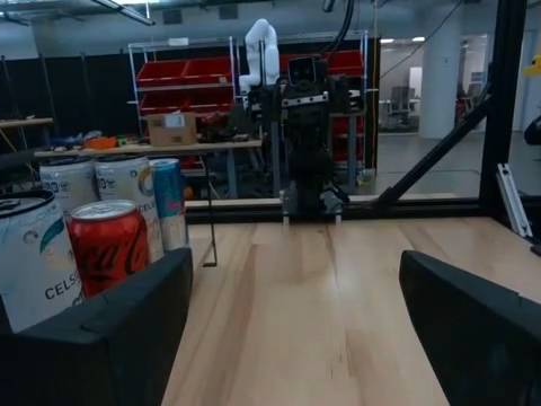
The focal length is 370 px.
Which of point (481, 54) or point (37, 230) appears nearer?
point (37, 230)

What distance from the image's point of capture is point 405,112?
14.853 ft

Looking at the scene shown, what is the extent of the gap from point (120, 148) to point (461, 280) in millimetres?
3288

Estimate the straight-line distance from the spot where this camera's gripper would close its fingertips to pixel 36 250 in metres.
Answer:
0.187

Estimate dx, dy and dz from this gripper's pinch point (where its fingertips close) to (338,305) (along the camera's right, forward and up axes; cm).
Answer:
(7.5, 34.6, -10.8)

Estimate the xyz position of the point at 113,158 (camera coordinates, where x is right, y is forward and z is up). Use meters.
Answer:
(-0.169, 0.394, 0.048)

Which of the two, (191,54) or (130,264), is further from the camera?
(191,54)

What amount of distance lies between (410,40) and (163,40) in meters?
3.126

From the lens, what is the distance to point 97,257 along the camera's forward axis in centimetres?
29.8

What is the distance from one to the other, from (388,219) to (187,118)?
8.007 ft

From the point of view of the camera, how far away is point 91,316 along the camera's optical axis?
6.2cm

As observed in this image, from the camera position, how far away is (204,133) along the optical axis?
120.01 inches

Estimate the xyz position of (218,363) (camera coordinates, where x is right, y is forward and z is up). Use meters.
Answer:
(-0.053, 0.365, -0.162)

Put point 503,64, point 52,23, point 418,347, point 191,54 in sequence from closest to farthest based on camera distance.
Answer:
point 418,347 → point 503,64 → point 191,54 → point 52,23

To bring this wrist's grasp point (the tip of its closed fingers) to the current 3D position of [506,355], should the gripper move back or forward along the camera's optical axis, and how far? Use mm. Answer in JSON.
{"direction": "back", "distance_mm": 41}

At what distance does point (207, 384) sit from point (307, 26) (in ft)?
16.496

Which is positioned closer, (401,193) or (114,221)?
(114,221)

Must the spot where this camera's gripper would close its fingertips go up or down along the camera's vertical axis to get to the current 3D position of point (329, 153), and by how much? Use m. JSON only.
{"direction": "up", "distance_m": 0.117}

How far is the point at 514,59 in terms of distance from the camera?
0.652m

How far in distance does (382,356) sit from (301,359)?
8.1 cm

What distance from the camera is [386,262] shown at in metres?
0.563

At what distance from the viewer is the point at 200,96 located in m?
3.687

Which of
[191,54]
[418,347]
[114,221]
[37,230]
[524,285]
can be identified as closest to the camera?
[37,230]

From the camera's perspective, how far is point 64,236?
0.790ft

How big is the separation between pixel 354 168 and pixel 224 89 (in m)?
1.649

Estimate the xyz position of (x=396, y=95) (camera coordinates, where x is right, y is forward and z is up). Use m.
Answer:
(1.558, 4.508, 1.332)

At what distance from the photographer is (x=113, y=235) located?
0.299m
